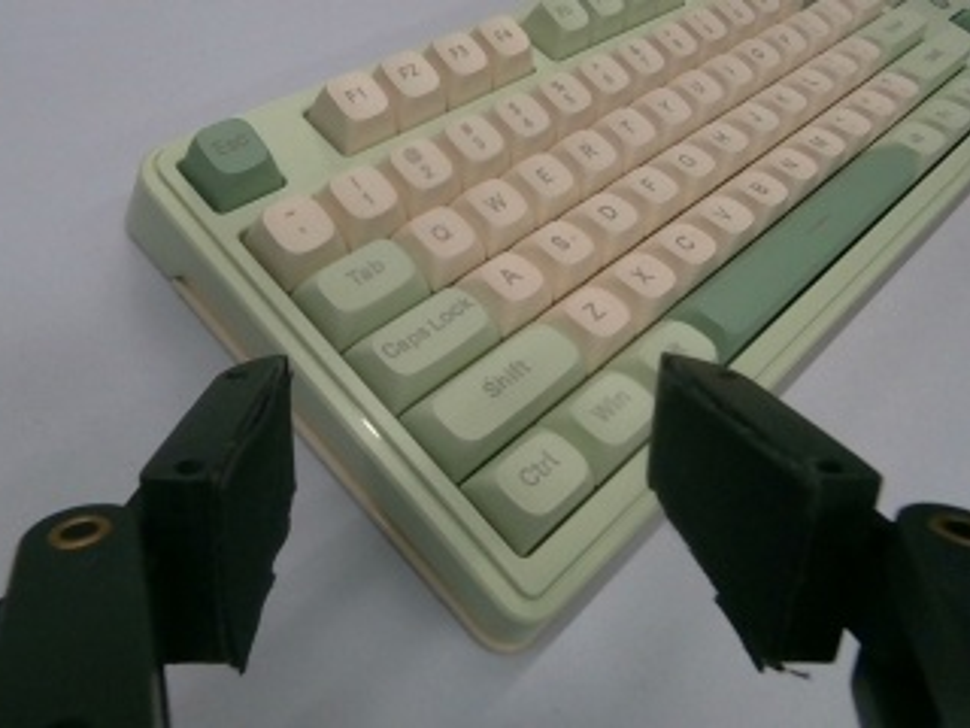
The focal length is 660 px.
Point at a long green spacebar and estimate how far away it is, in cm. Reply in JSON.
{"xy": [750, 292], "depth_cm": 16.3}
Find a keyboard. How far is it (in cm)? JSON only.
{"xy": [604, 183], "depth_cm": 18.3}
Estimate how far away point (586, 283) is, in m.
0.163
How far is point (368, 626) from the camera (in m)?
0.134
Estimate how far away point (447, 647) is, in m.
0.134
